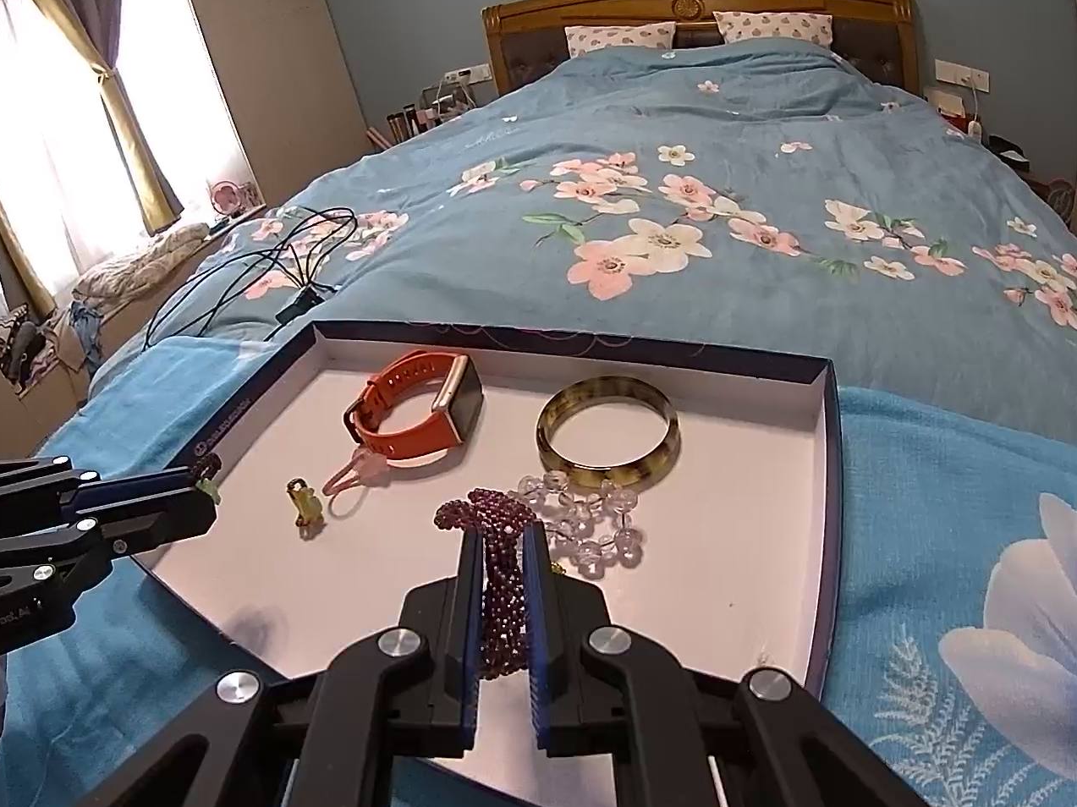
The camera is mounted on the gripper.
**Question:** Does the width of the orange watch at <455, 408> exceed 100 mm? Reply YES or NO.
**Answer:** NO

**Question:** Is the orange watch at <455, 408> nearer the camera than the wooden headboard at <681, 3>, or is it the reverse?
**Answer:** orange watch

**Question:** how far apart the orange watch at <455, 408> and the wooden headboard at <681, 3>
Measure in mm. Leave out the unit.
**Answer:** 2092

